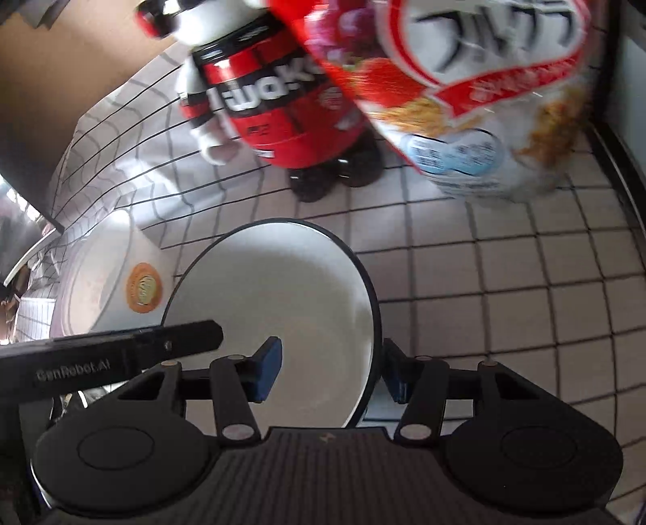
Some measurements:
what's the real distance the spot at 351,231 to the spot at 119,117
32.4 cm
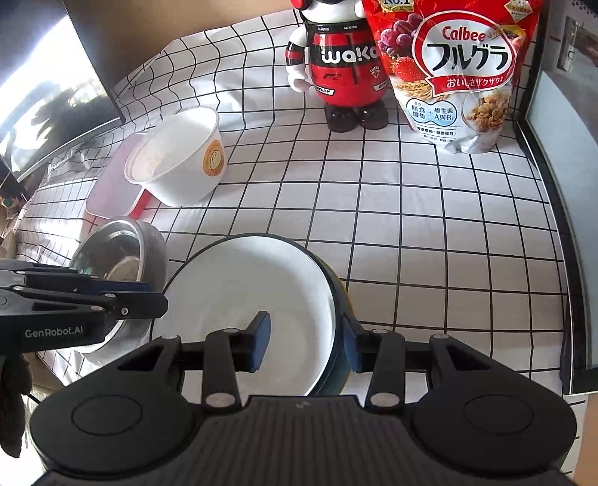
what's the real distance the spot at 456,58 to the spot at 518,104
15.9 cm
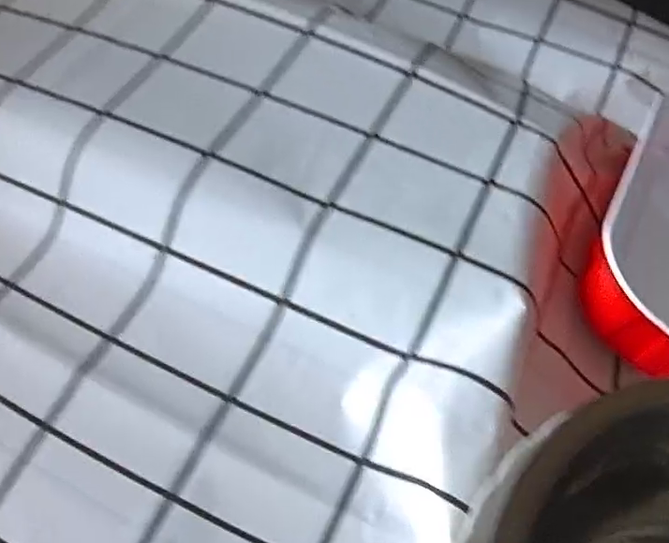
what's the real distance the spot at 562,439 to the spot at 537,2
32.5 cm
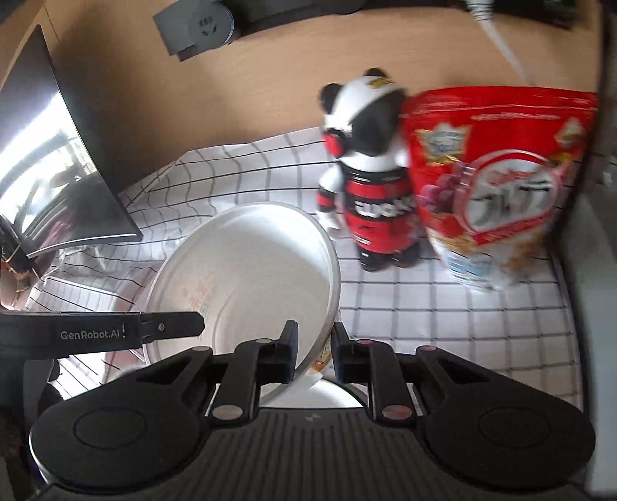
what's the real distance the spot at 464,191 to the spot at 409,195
5.9 cm
